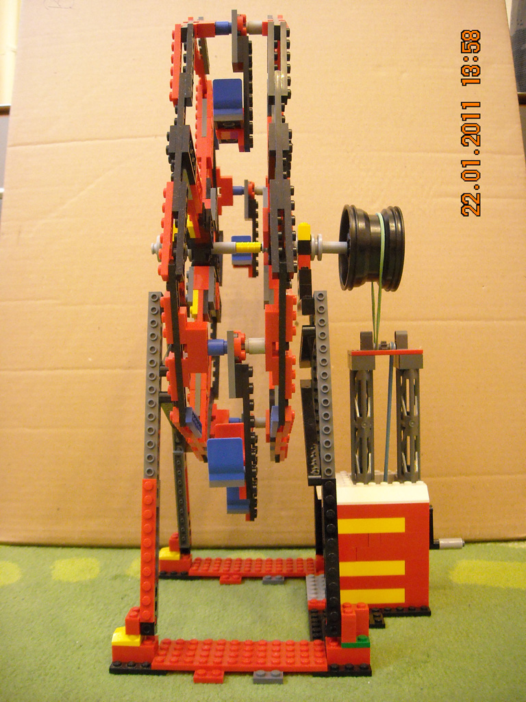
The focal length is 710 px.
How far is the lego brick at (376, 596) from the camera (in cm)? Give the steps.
Edges: (340, 597), (404, 595)
Actual size ≈ 4.3 cm
Size in the image = √((404 - 340)² + (597 - 595)²) = 64 px
Depth = focal length × actual size / size in the image = 710 × 4.3 / 64 = 47.7 cm
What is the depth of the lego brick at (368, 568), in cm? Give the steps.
Edges: (339, 569), (404, 567)
Actual size ≈ 4.3 cm
Size in the image = √((404 - 339)² + (569 - 567)²) = 65 px
Depth = focal length × actual size / size in the image = 710 × 4.3 / 65 = 47.0 cm
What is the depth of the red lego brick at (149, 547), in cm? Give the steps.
Edges: (150, 477), (148, 634)
Actual size ≈ 9.0 cm
Size in the image = √((150 - 148)² + (634 - 477)²) = 157 px
Depth = focal length × actual size / size in the image = 710 × 9.0 / 157 = 40.7 cm
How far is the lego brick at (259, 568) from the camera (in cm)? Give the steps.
Edges: (188, 570), (316, 570)
Actual size ≈ 9.9 cm
Size in the image = 316 - 188 = 128 px
Depth = focal length × actual size / size in the image = 710 × 9.9 / 128 = 54.9 cm
